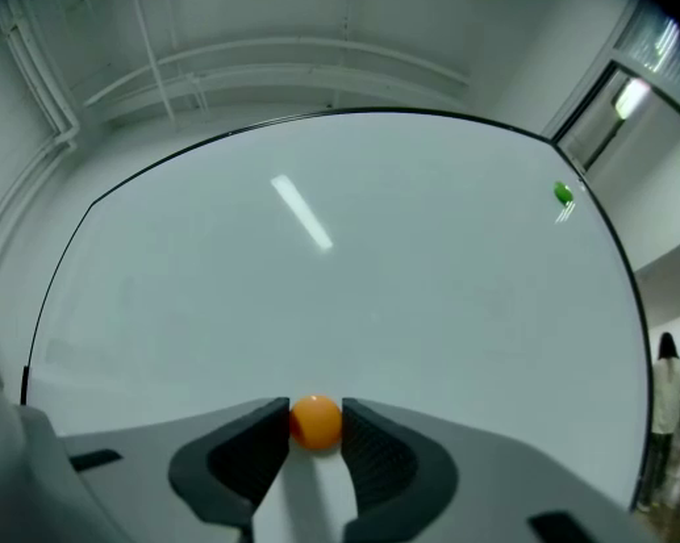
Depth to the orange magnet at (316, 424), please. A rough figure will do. 4 inches
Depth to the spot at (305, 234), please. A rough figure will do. 6 inches
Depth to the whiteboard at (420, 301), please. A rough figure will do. 5 inches
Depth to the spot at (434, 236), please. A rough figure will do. 6 inches
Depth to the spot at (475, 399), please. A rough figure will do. 4 inches
